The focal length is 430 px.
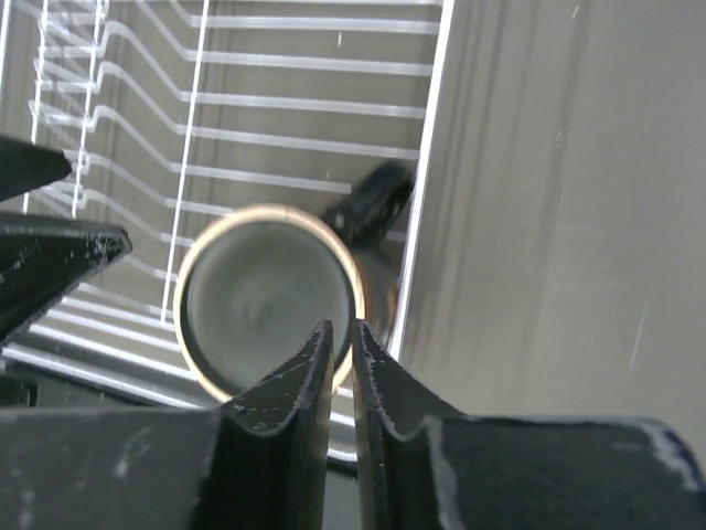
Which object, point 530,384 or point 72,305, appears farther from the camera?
point 72,305

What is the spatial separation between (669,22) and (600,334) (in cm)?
20.6

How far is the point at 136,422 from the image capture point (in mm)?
34

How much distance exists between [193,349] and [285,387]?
0.149 metres

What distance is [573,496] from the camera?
0.100ft

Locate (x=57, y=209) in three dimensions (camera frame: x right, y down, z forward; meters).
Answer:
(-0.290, -0.058, 0.421)

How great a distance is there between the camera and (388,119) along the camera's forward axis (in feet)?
1.078

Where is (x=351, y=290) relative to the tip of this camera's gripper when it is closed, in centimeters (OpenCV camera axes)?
(0.3, -1.0, 5.1)

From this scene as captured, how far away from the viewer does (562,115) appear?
295 millimetres

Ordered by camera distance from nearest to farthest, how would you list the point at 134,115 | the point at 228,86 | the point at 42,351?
1. the point at 228,86
2. the point at 134,115
3. the point at 42,351

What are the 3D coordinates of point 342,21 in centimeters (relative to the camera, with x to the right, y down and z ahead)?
(-0.8, -19.4, 33.6)

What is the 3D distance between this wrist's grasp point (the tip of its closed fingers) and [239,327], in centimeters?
8.7

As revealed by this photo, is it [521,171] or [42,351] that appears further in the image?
[42,351]

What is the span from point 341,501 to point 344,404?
0.081 meters

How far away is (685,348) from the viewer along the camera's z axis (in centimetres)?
27.8

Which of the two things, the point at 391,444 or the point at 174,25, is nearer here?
the point at 391,444

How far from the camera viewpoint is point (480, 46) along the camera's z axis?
309 mm

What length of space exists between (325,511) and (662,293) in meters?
0.298

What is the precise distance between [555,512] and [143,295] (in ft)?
1.379

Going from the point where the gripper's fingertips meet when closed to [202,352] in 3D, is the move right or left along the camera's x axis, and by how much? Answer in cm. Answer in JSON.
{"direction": "left", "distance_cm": 7.3}

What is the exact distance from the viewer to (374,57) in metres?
0.330

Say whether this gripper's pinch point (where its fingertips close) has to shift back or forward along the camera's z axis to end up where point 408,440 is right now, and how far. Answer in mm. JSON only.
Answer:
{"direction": "back", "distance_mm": 106}

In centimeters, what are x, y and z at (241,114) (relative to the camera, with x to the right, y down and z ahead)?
(-9.4, -13.0, 36.3)

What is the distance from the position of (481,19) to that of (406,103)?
7.7cm

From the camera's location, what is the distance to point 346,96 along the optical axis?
1.106 ft

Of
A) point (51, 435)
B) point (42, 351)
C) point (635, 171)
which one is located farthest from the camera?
point (42, 351)

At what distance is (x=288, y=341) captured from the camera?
8.31 inches
